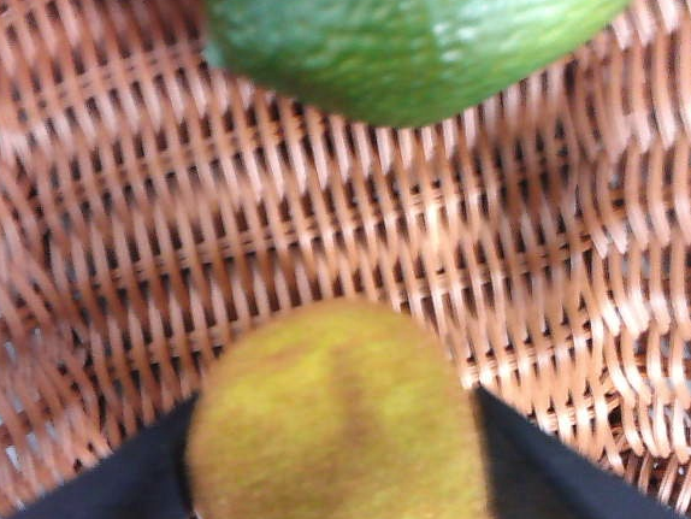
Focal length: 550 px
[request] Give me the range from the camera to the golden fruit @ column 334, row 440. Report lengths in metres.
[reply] That's 0.084 m.
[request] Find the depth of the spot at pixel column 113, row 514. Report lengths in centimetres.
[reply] 7.9 cm.
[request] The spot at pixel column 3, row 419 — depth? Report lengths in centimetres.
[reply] The camera is 12.0 cm from the spot at pixel column 3, row 419.
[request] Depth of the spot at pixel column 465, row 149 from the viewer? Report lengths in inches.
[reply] Looks like 5.2 in.
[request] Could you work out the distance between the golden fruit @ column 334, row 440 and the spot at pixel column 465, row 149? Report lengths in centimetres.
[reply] The distance is about 7.9 cm.
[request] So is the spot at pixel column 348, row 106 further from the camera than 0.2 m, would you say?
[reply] no
